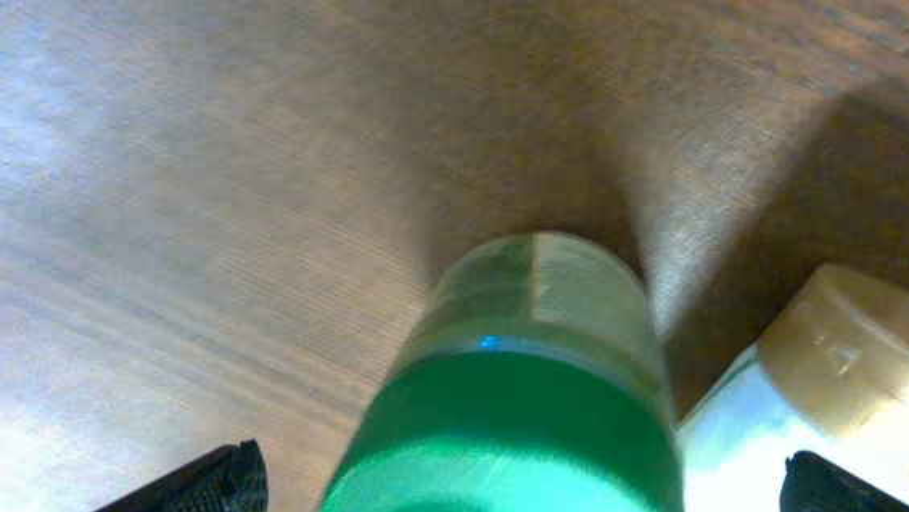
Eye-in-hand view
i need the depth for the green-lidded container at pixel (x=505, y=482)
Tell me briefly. 7.8 cm or so.
